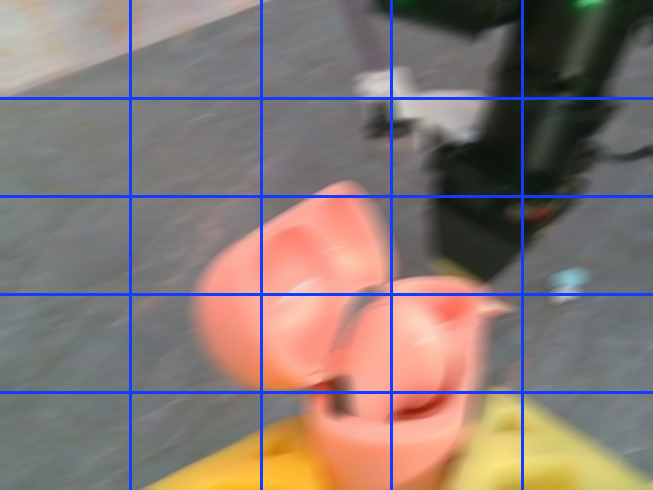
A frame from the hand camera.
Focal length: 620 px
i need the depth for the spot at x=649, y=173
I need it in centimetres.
The camera is 51.6 cm from the spot at x=649, y=173.
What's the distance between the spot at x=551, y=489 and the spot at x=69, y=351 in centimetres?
Just about 42.9 cm.
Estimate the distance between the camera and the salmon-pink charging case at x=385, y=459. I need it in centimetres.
That's 7.2 cm.
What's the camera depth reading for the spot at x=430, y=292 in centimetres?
11.6 cm or so.
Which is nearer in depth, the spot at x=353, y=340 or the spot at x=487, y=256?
The nearer one is the spot at x=353, y=340.
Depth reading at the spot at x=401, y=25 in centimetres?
The depth is 67.5 cm.
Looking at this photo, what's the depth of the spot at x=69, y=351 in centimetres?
Looks like 44.6 cm.
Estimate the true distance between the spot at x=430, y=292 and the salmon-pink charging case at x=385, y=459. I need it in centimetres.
About 4.8 cm apart.
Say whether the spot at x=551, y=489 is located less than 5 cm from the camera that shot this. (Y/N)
N
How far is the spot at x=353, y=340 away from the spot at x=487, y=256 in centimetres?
Roughly 26.8 cm in a straight line.
